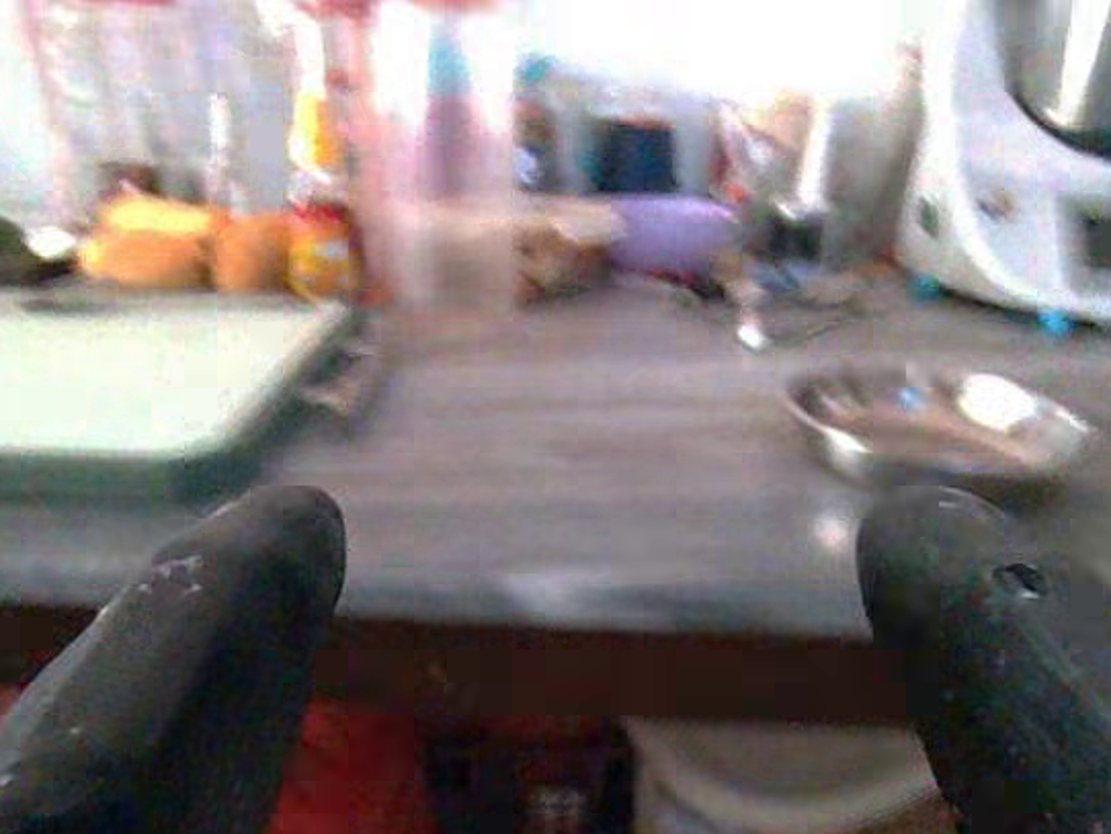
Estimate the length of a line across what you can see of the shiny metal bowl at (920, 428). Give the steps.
Real size ≈ 13.3 cm
Edge pixels: (796, 419), (1090, 441)
Apparent size = √((1090 − 796)² + (441 − 419)²) = 295 px
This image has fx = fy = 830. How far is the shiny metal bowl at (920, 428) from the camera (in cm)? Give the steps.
Distance = focal length × real size ÷ apparent size = 830 × 13.3 ÷ 295 = 37.4 cm
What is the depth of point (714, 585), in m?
0.296
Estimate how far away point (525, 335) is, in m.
0.569
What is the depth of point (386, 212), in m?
0.547
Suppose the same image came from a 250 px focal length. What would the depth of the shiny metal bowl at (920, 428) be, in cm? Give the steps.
Distance = focal length × real size ÷ apparent size = 250 × 13.3 ÷ 295 = 11.3 cm
